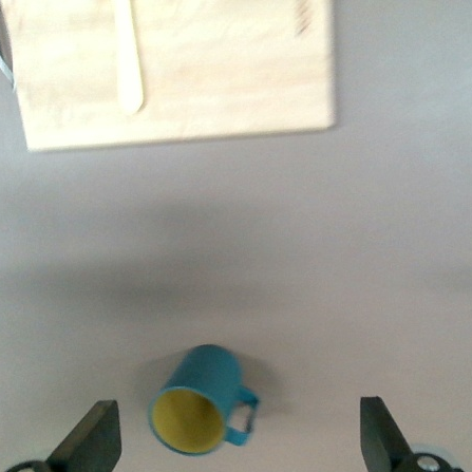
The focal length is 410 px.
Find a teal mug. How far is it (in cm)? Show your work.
Pixel: (193, 407)
Edges: (176, 451), (240, 367)
Apparent span = sqrt((240 - 176)**2 + (451 - 367)**2) = 106 px
Actual span ~ 11.0 cm
Depth = focal length * actual span / apparent span = 410 * 11.0 / 106 = 42.5 cm
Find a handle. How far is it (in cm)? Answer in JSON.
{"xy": [238, 437], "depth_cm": 42.2}
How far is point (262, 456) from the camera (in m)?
0.518
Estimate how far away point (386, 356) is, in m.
0.461
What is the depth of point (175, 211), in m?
0.449
